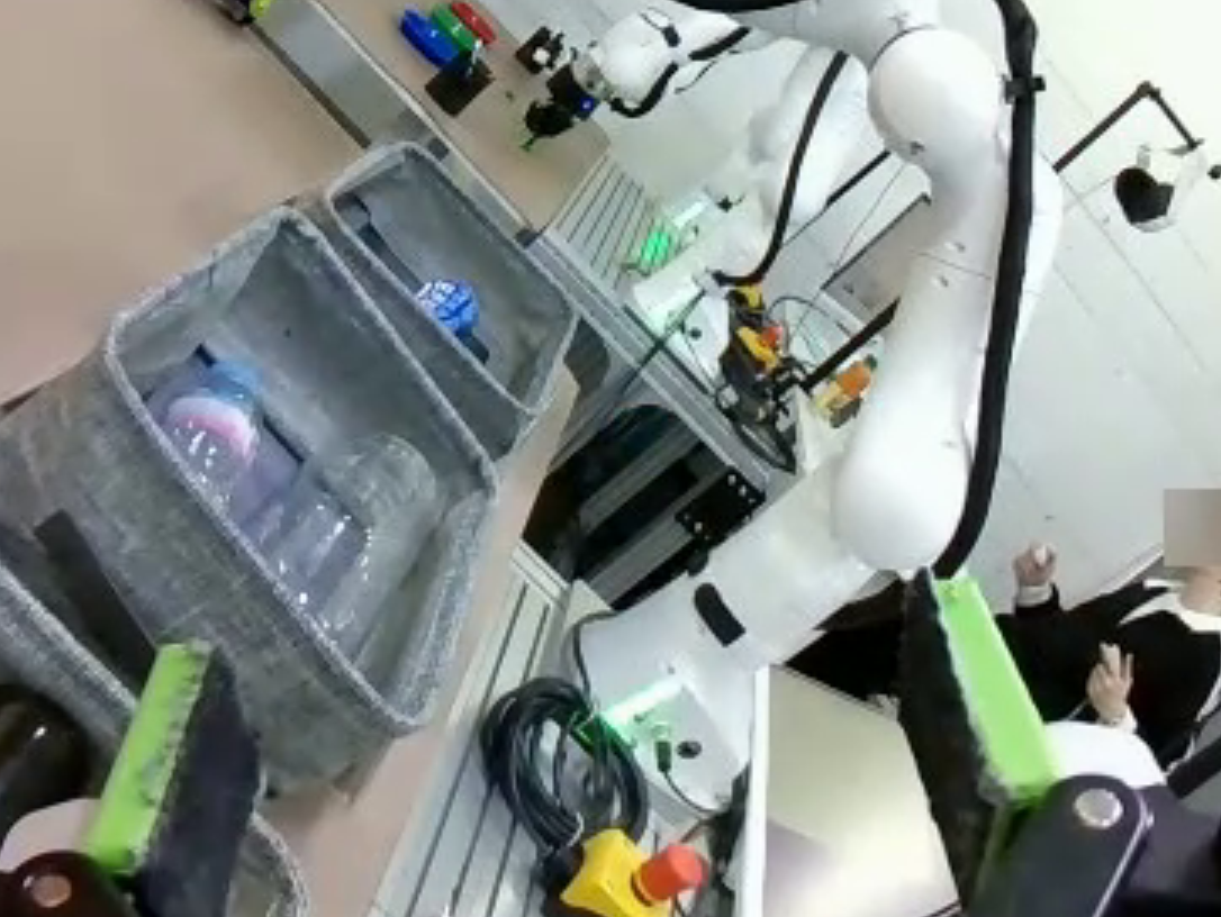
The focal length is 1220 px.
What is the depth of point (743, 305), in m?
2.351
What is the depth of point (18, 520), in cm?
48.1
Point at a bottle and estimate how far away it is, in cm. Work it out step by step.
Pixel: (210, 419)
Edge pixels: (185, 387), (254, 456)
Size in the image = sqrt((254 - 185)**2 + (456 - 387)**2) = 98 px
Actual size ~ 5.6 cm
Depth = focal length * actual size / size in the image = 1220 * 5.6 / 98 = 69.7 cm
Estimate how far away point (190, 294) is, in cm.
59.8
